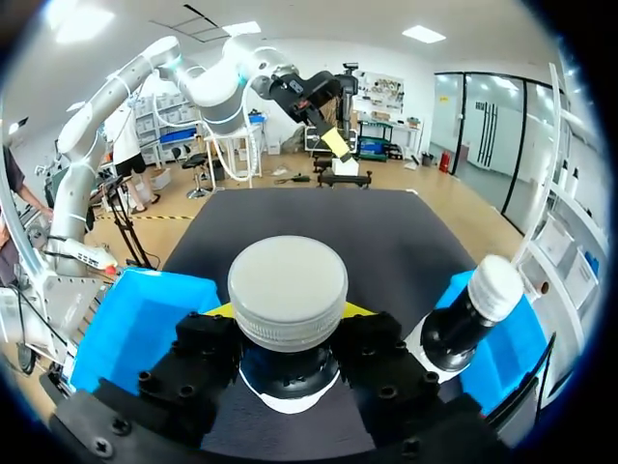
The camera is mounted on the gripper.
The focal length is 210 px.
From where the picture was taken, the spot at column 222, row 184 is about 2.6 m away.
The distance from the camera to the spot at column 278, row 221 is 0.5 m.
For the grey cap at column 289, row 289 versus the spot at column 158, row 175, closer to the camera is the grey cap at column 289, row 289.
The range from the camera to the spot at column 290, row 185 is 2.6 m.
